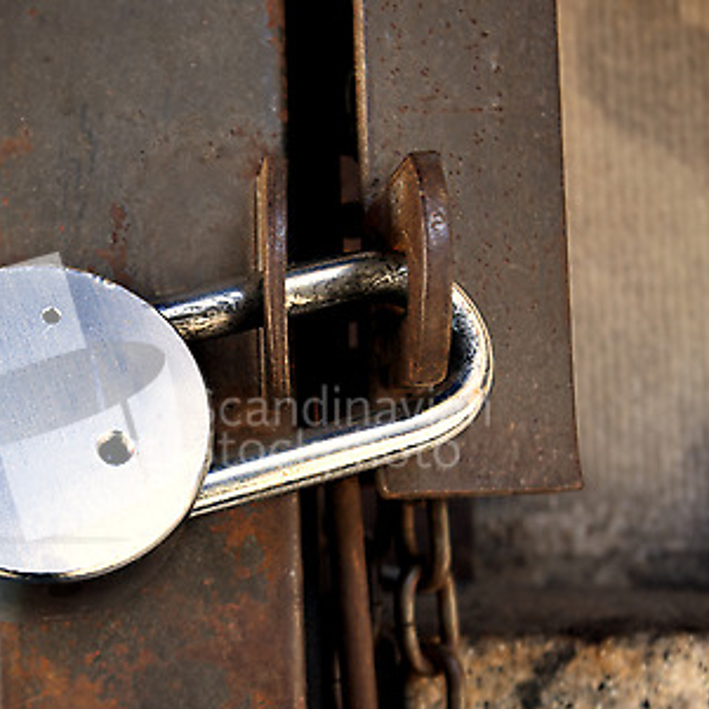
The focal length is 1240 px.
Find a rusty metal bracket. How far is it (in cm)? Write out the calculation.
Position in the image: (425, 264)
Edges: (415, 154), (425, 387)
Apparent size = √((425 - 415)² + (387 - 154)²) = 233 px
Physical size ≈ 5.0 cm
Depth = focal length × physical size / apparent size = 1240 × 5.0 / 233 = 26.6 cm
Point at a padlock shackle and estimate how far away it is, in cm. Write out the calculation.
Position in the image: (356, 436)
Edges: (191, 512), (481, 316)
Apparent size = √((481 - 191)² + (512 - 316)²) = 350 px
Physical size ≈ 7.8 cm
Depth = focal length × physical size / apparent size = 1240 × 7.8 / 350 = 27.6 cm
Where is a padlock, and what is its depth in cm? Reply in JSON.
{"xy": [118, 411], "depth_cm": 27.1}
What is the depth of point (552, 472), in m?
0.306
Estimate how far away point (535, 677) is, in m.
0.396
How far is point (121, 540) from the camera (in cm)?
26.7
